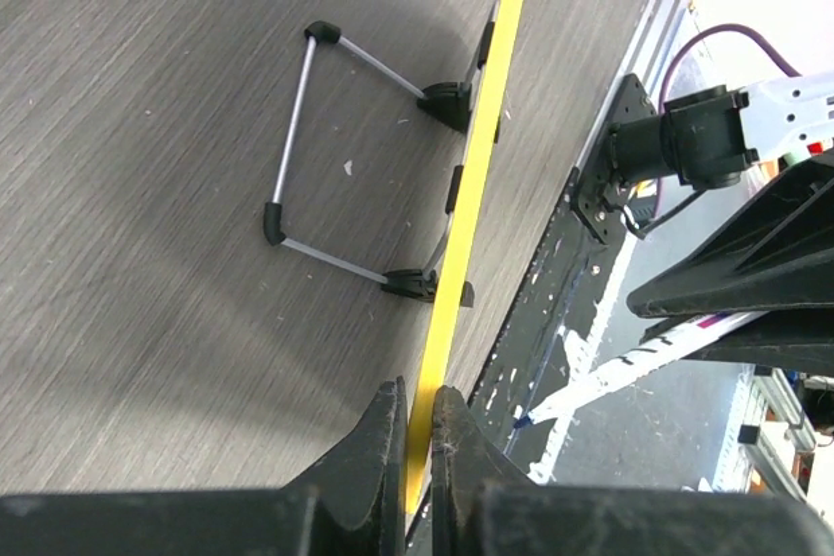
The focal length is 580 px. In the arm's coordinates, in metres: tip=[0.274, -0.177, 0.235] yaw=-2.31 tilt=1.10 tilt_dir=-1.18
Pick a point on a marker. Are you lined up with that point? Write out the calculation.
Marker: pixel (692, 335)
Going straight down, the gripper lands at: (160, 379)
Gap right in the picture ≈ 0.101 m
Gap up in the picture ≈ 0.018 m
Picture right, in the arm's axes = (cos(yaw), sin(yaw)) = (cos(-2.31), sin(-2.31)) = (-0.674, -0.739)
Picture up, in the arm's axes = (-sin(yaw), cos(yaw)) = (0.739, -0.674)
Move = gap right × picture right + gap up × picture up = 0.101 × (-0.674, -0.739) + 0.018 × (0.739, -0.674) = (-0.055, -0.087) m
Goal = tip + move = (0.274, -0.177) + (-0.055, -0.087) = (0.219, -0.264) m
Distance to move = √((-0.055)² + (-0.087)²) = 0.103 m
Lined up (within 0.02 m)? 0.103 ≥ 0.02, so no
